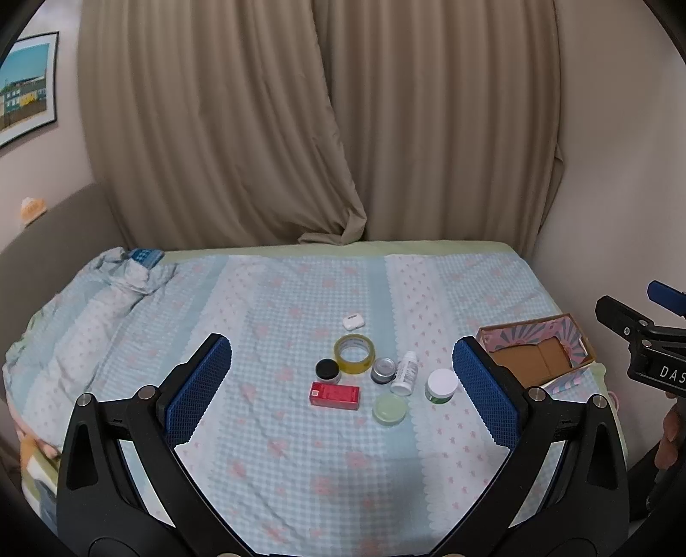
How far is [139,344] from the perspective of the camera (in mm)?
682

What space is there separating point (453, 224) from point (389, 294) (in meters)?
0.47

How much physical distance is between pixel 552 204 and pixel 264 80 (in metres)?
1.28

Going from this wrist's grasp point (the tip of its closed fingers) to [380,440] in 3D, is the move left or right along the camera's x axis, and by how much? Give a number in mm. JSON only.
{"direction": "right", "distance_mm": 90}

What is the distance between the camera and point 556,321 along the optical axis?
561 mm

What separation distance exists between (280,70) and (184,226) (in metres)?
0.80

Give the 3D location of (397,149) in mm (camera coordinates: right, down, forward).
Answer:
(210, -437, 881)

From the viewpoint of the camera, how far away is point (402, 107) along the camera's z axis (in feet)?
2.62

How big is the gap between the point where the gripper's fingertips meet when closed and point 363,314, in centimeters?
70.8

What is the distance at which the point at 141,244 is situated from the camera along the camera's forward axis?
1.06m

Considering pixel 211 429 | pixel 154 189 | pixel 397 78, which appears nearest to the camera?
pixel 211 429

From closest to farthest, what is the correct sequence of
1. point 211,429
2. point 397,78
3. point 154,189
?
point 211,429
point 397,78
point 154,189

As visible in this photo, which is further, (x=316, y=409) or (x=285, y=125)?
(x=285, y=125)

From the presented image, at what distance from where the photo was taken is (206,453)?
43.2cm

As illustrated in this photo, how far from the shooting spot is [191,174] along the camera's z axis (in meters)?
0.90

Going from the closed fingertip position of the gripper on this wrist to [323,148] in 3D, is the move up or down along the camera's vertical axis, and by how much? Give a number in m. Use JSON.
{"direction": "up", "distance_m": 0.446}

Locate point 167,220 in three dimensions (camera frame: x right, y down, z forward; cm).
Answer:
(-80.0, -22.6, 101.8)

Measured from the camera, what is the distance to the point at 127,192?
0.91m

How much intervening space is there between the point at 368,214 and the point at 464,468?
92.4 cm

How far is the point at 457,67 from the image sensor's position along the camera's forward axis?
700 millimetres

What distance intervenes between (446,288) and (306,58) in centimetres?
96.6

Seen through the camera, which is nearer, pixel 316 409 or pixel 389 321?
pixel 316 409

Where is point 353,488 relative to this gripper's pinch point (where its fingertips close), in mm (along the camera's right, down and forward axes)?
(28, 409, 261)

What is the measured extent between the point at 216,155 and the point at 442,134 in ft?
2.86

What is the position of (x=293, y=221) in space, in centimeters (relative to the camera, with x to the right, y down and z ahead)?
(-18.3, -18.5, 100.2)

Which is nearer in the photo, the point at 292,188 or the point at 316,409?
the point at 316,409

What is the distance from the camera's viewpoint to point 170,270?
0.99m
